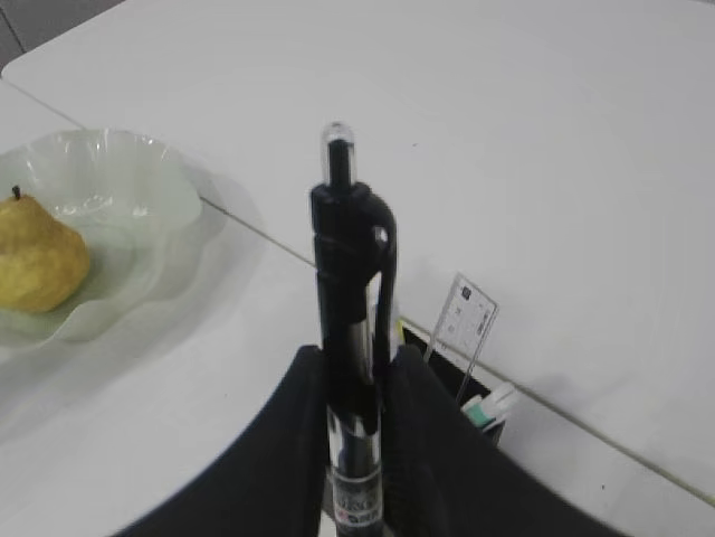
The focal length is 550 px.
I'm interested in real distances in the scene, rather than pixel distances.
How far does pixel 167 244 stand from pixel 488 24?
0.483m

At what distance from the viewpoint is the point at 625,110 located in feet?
1.779

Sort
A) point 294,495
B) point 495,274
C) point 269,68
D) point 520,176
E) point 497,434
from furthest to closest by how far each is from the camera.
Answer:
point 269,68 → point 520,176 → point 495,274 → point 497,434 → point 294,495

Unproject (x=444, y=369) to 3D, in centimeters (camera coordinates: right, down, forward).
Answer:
(4.1, 6.0, 26.9)

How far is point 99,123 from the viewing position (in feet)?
1.934

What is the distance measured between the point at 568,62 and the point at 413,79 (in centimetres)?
16.9

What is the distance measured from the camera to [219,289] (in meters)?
0.432

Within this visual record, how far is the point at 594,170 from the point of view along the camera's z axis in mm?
489

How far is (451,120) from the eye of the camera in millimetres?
551

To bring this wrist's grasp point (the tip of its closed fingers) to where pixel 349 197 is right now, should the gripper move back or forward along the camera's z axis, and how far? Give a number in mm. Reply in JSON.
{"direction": "back", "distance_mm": 26}

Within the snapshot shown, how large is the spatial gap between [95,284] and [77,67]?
363 millimetres

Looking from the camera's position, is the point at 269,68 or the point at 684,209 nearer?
the point at 684,209

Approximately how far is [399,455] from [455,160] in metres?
0.437

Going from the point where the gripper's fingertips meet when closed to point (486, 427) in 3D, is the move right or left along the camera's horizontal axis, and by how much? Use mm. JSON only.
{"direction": "right", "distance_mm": 58}

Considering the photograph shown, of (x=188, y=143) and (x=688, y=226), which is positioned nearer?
(x=688, y=226)

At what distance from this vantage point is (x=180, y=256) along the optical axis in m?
0.458

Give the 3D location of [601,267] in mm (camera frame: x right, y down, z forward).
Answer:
(183, 16, 417)

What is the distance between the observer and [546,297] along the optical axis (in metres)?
0.403

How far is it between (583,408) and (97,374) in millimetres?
328

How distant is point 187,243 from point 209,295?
0.209ft

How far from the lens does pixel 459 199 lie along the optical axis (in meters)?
0.476

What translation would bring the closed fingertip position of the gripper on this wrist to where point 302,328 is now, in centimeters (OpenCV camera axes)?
(-4.1, 3.4, 28.1)

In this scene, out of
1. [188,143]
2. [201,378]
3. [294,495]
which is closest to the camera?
[294,495]

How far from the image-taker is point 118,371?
0.390m

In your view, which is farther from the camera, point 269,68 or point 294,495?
point 269,68

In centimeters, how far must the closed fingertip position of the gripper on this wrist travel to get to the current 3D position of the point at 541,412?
26.5

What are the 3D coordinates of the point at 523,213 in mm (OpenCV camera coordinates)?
(137, -28, 461)
